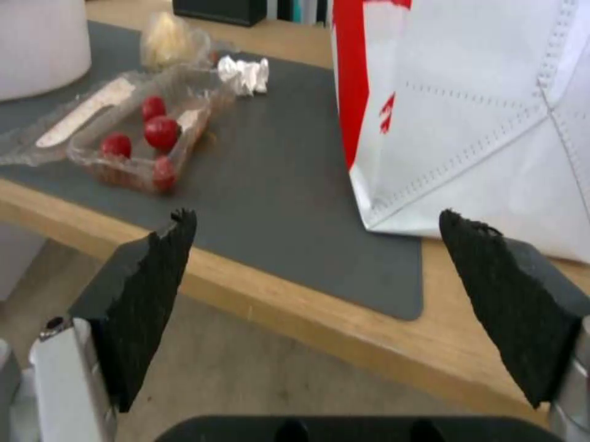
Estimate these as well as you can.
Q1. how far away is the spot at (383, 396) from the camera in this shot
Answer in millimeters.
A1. 1012 mm

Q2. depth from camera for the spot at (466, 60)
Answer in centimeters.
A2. 19.3 cm

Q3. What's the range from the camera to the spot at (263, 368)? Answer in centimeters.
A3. 104.0 cm

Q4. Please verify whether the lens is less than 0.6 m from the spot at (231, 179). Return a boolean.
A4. True

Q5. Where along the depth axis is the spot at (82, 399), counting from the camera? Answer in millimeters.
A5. 57 mm

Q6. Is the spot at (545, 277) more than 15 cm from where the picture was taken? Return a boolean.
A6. False

